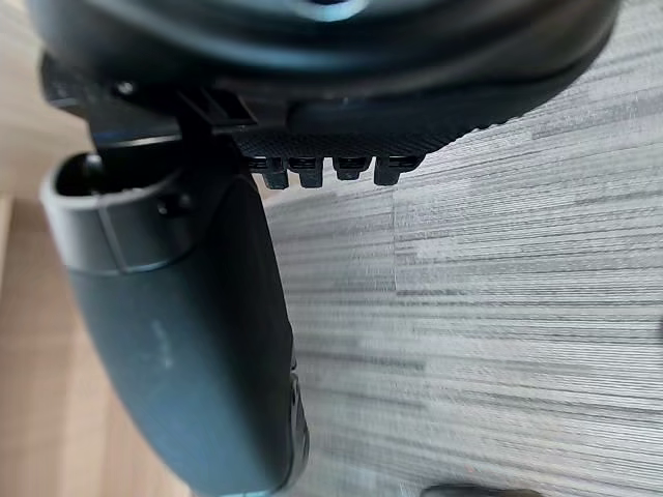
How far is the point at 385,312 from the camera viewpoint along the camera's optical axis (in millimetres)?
646

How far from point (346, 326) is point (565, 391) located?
1.291 ft

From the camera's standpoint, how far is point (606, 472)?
44.2cm

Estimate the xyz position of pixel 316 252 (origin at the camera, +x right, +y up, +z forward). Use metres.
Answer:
(-0.048, 0.001, 0.759)

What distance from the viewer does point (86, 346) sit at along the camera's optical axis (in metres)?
0.678

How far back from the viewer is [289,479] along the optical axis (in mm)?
82

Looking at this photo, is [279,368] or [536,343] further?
[536,343]

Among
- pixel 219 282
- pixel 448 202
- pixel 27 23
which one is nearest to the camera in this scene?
pixel 219 282

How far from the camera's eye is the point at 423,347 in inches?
23.61

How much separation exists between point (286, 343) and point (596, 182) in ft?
2.002

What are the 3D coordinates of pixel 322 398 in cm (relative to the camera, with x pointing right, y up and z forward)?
(-3.0, -32.1, 69.1)

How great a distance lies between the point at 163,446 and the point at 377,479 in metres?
0.683

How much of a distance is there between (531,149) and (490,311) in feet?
0.961

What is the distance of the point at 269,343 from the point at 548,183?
1.998ft

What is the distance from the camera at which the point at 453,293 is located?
58.4cm

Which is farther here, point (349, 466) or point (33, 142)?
point (349, 466)

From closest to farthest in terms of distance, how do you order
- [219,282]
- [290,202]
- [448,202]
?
1. [219,282]
2. [448,202]
3. [290,202]

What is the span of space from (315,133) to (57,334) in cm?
82.1

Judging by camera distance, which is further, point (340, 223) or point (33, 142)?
point (340, 223)

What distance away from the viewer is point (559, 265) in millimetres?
506

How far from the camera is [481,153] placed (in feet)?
1.948

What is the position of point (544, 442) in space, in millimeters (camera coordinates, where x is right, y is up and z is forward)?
(326, -298, 487)

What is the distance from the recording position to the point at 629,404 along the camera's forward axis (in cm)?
44.1
